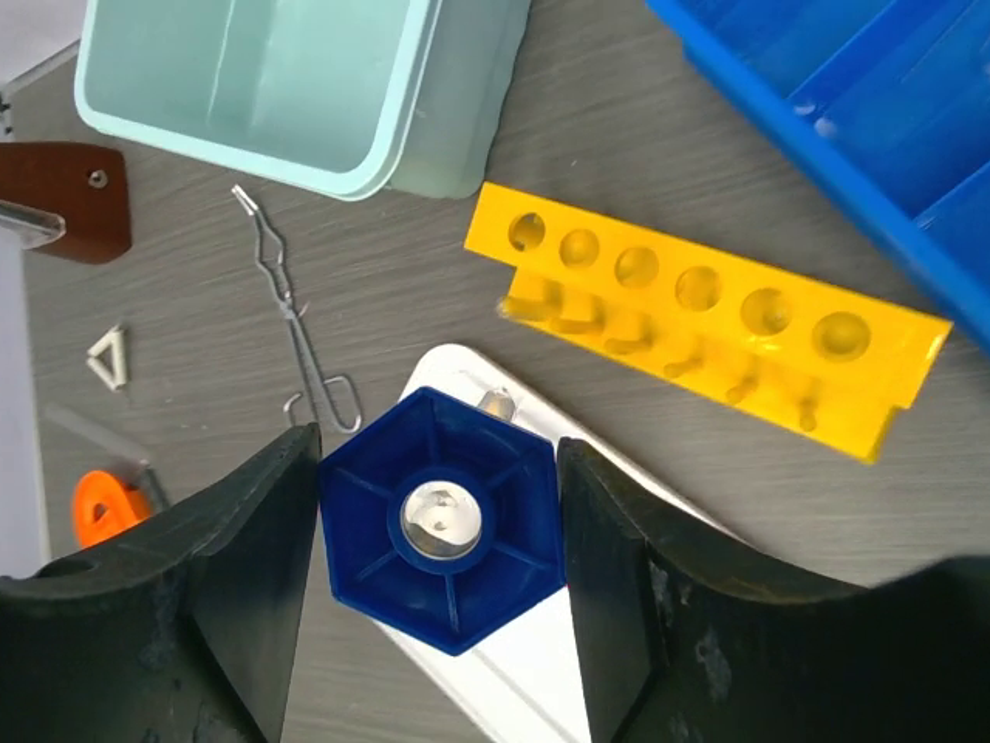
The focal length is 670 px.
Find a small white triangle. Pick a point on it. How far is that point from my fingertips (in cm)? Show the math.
Where the fingertips would meet: pixel (436, 449), depth ≈ 14.9 cm
Small white triangle: pixel (109, 356), depth ≈ 69.9 cm
Ahead = object depth - fingertip depth = 69.9 - 14.9 = 55.0 cm
Right of the fingertips ≈ -35.6 cm
Down from the fingertips ≈ -3.5 cm
Total distance = √(ahead² + right² + down²) = √(55.0² + (-35.6)² + (-3.5)²) = 65.6 cm
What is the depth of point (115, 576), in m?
0.07
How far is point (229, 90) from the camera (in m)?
0.56
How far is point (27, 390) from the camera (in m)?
0.79
